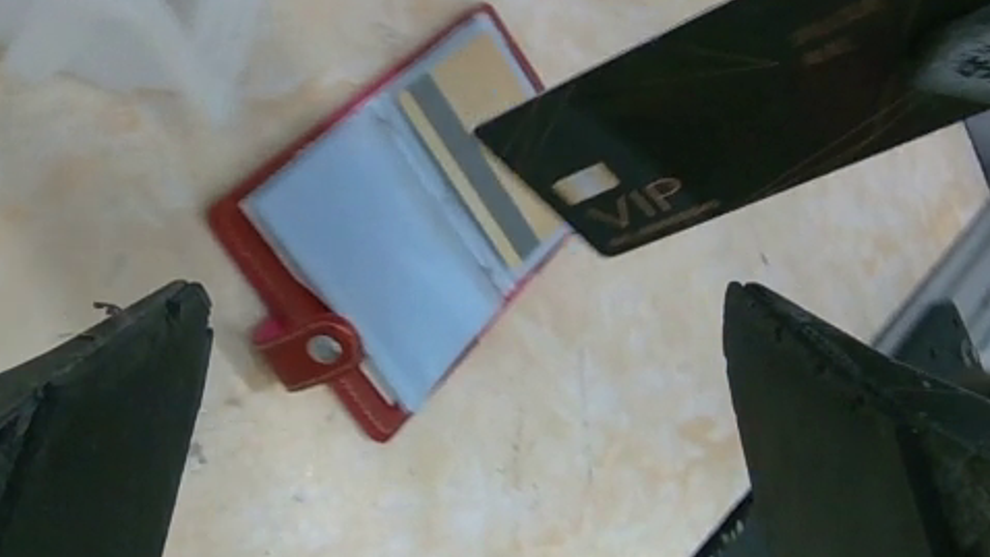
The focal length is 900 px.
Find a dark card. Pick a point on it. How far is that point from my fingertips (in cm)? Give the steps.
Where the fingertips would meet: at (462, 304), depth ≈ 14.9 cm
Dark card: at (761, 96), depth ≈ 15.7 cm
Ahead = object depth − fingertip depth = 15.7 − 14.9 = 0.8 cm
Right of the fingertips ≈ 5.3 cm
Down from the fingertips ≈ -3.6 cm
Total distance = √(ahead² + right² + down²) = √(0.8² + 5.3² + (-3.6)²) = 6.5 cm
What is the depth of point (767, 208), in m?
0.49
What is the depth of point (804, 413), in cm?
11.4
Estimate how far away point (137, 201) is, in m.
0.29
